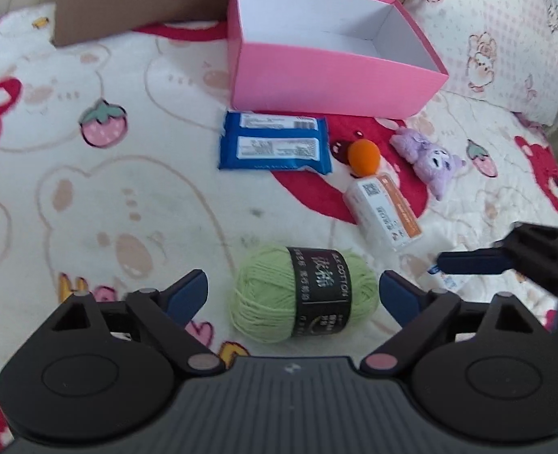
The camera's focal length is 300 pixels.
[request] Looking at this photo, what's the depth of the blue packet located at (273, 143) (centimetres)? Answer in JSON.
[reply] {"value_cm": 32.0}
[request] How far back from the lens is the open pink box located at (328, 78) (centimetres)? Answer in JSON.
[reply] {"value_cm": 31.8}
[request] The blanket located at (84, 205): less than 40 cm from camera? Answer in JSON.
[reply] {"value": true}
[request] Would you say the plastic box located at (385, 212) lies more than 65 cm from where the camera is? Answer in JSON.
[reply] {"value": false}
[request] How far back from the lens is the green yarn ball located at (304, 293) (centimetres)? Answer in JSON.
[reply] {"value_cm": 20.7}
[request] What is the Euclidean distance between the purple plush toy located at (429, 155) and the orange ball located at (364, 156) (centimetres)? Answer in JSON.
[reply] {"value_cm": 10.3}
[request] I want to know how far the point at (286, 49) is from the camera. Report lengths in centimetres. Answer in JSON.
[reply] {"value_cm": 26.8}
